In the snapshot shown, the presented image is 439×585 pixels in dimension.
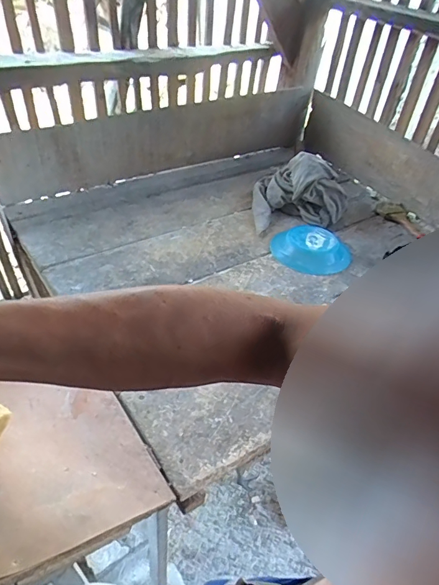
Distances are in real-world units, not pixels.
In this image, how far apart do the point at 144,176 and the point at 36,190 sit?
0.269 meters

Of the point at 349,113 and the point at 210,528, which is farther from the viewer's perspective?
the point at 210,528

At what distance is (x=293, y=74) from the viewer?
1152 millimetres

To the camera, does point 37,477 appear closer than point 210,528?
Yes

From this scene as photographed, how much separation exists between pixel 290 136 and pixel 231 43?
1.006 feet

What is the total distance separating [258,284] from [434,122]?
25.88 inches

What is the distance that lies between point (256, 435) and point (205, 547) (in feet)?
2.895

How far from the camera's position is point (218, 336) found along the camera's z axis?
293 mm

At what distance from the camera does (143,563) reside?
109.9cm

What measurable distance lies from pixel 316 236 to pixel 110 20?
0.641m

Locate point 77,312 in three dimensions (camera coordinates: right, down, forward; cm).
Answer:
(-9.3, 1.3, 27.7)

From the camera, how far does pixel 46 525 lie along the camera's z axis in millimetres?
423

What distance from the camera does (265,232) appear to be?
93.8 centimetres

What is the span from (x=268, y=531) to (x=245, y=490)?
0.133 m

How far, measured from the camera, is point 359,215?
1.027 metres

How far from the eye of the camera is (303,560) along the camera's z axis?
1.206m

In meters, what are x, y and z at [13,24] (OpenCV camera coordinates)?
(-0.402, -0.524, 0.825)

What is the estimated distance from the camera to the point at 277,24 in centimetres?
103.6

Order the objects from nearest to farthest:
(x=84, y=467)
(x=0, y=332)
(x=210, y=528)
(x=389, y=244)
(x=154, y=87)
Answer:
1. (x=0, y=332)
2. (x=84, y=467)
3. (x=389, y=244)
4. (x=154, y=87)
5. (x=210, y=528)

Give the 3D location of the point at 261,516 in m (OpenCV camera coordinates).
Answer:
(0.128, 0.685, 1.291)

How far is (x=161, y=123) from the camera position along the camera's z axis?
106.3 centimetres

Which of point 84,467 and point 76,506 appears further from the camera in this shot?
point 84,467

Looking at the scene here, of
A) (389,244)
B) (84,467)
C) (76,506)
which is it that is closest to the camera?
(76,506)
